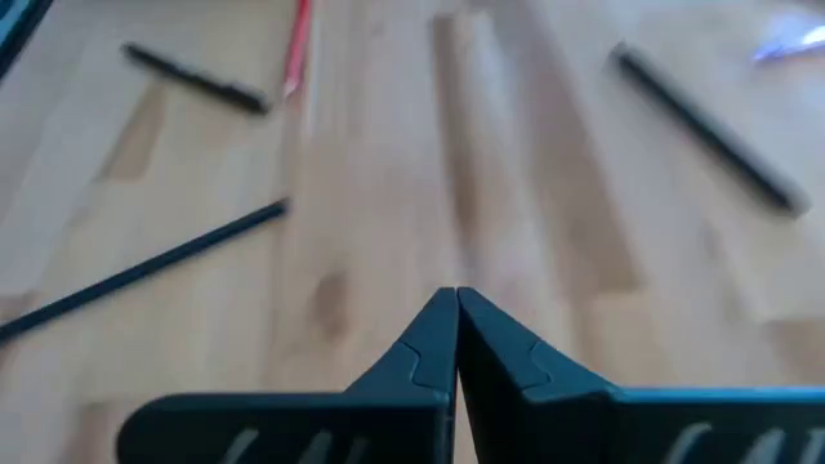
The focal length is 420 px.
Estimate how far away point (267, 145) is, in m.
0.257
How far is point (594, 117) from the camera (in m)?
0.253
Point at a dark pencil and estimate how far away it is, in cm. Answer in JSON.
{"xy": [780, 195], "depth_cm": 21.8}
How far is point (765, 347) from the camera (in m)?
0.181
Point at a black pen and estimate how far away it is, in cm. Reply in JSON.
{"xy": [239, 96], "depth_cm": 27.2}
